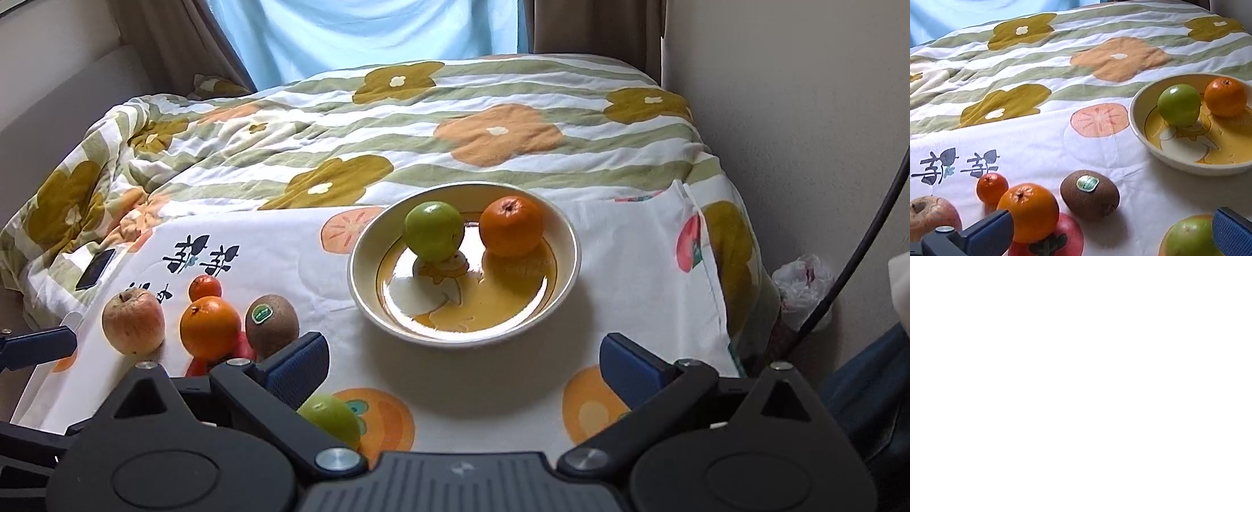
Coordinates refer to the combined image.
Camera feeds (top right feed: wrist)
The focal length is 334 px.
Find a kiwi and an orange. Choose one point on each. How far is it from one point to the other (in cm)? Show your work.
Kiwi: pixel (1090, 195), depth ≈ 31.3 cm
Orange: pixel (1225, 96), depth ≈ 41.4 cm
Difference in the image plane ≈ 20.0 cm
Depth difference = 41.4 - 31.3 = 10.1 cm
Total distance = sqrt(difference in the image plane^2 + depth difference^2) = sqrt(20.0^2 + 10.1^2) = 22.4 cm
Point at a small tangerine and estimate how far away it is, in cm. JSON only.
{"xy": [992, 188], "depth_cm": 34.2}
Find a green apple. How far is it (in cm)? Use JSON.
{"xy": [1179, 104], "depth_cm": 40.3}
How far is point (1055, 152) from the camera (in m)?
0.42
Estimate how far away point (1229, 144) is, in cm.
39.5
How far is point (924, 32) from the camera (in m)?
1.49
